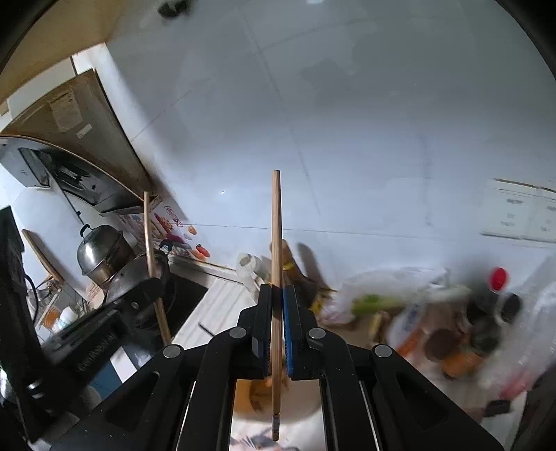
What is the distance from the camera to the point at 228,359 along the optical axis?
0.063m

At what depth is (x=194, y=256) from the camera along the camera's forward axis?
2.462ft

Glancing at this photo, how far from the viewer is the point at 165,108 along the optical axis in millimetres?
310

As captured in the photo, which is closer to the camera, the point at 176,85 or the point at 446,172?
the point at 446,172

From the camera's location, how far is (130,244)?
1085 millimetres

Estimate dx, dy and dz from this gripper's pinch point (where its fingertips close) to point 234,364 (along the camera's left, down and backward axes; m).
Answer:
(0.017, 0.009, 0.064)

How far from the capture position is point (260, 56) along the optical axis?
0.628 feet

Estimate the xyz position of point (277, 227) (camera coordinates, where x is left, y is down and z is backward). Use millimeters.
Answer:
(0, -6, -137)

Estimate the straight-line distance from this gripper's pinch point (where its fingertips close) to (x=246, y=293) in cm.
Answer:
52.2

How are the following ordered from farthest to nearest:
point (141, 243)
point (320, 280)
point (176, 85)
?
point (141, 243)
point (320, 280)
point (176, 85)

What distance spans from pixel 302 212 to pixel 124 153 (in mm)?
481

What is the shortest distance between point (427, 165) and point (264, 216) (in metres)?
0.292

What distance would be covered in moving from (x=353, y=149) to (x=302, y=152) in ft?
0.228

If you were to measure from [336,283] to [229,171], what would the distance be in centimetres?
32.0

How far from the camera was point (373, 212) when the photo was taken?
0.287m

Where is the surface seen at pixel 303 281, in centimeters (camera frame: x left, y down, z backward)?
(-4.9, 9.0, -41.7)

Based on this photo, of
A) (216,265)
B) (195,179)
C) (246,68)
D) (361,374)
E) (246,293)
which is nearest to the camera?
(361,374)

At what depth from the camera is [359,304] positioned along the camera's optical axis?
1.108ft

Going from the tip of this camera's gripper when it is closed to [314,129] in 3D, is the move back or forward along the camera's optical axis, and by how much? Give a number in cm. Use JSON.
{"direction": "forward", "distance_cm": 11.2}

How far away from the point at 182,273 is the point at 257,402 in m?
0.608

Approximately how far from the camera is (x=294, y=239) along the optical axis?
0.415 meters

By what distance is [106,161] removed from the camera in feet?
1.230

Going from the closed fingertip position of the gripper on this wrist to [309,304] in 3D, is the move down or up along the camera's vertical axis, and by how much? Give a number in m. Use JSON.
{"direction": "down", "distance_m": 0.105}

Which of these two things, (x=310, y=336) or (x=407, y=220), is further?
(x=407, y=220)

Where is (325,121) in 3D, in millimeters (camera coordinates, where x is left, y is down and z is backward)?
(-56, -137, -226)

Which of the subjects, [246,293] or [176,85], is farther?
[246,293]

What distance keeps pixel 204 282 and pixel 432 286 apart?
2.260 ft
